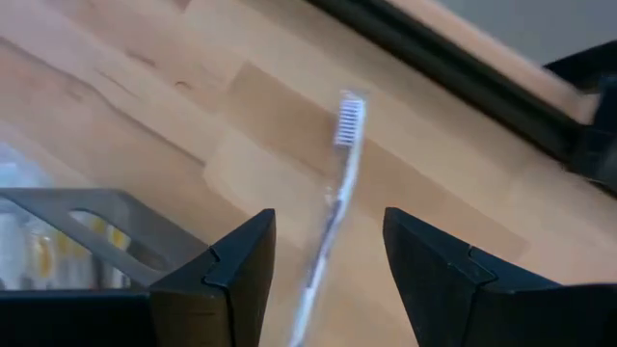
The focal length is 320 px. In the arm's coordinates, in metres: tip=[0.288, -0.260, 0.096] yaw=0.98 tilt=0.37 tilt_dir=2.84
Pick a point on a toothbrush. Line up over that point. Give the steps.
Toothbrush: pixel (346, 189)
Spot straight below the gripper: (339, 198)
Gap right in the image: about 0.004 m
Gap up in the image: about 0.006 m
Image right, in the arm's axes = (cos(yaw), sin(yaw)) = (cos(0.98), sin(0.98)) = (0.557, 0.830)
Image up, in the arm's axes = (-sin(yaw), cos(yaw)) = (-0.830, 0.557)
Move = gap right * image right + gap up * image up = 0.004 * (0.557, 0.830) + 0.006 * (-0.830, 0.557) = (-0.003, 0.007) m
New position = tip + move = (0.288, -0.260) + (-0.003, 0.007) = (0.285, -0.253) m
Length of the move = sqrt((-0.003)^2 + 0.007^2) = 0.008 m
Lined up already (within 0.02 m)? 0.008 < 0.02, so yes
